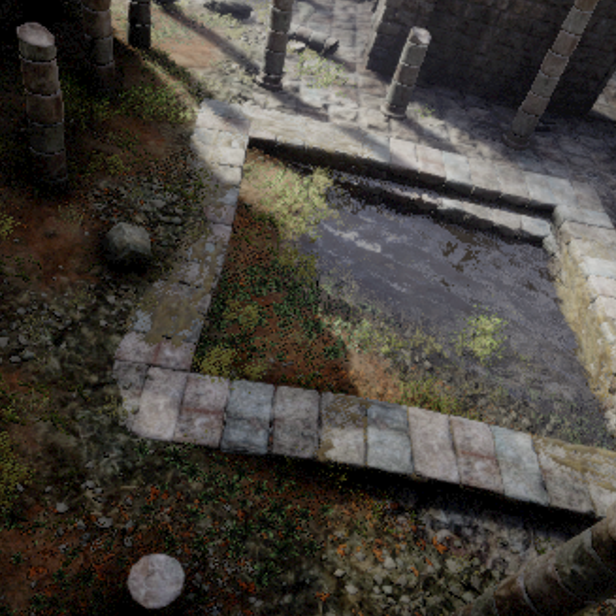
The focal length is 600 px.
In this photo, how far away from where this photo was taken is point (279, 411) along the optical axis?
876 cm

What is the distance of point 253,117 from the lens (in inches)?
571

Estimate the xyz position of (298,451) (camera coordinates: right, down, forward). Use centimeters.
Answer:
(-15, 203, 832)

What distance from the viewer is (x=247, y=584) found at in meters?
6.91

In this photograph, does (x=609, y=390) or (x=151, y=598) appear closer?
(x=151, y=598)

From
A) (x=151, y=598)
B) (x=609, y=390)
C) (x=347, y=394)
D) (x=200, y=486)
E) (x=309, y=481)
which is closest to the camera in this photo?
(x=151, y=598)

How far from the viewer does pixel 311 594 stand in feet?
23.2

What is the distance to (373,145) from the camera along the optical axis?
1488 cm

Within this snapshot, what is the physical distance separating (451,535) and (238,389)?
12.0ft

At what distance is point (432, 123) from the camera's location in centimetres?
1727

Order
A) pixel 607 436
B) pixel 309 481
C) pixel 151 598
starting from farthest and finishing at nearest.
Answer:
1. pixel 607 436
2. pixel 309 481
3. pixel 151 598

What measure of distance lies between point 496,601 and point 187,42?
16.1 m

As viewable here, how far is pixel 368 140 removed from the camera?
15016 mm

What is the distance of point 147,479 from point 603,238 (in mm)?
11553

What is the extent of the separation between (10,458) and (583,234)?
12.5 meters

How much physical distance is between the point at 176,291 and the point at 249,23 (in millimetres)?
12848

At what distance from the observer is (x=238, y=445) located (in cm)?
823

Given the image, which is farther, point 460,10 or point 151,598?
point 460,10

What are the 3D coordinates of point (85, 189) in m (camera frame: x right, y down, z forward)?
(-4.13, -2.16, 11.10)

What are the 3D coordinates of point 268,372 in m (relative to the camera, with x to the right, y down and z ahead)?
(-0.66, 1.06, 9.64)

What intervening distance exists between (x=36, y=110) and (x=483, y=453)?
28.5 feet

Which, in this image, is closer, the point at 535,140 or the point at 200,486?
the point at 200,486

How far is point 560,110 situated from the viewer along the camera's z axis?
19.7m
